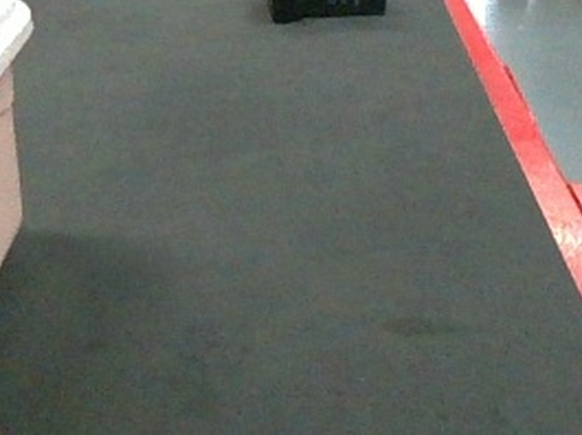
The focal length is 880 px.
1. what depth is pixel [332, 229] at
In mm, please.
593 mm
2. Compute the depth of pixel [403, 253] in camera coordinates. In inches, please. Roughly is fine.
22 in
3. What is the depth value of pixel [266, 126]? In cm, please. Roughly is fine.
75 cm
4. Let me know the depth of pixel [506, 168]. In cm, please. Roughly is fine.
68 cm
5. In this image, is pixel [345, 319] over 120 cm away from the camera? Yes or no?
no
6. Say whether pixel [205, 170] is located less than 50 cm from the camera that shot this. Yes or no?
no
